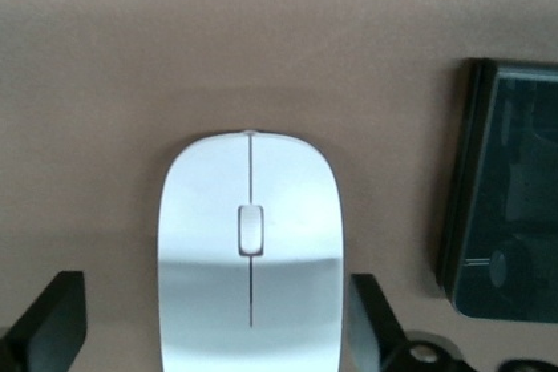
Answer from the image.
Which of these is nearer to the robot's fingertips: the phone @ (557, 191) or the white mouse @ (247, 277)?
the white mouse

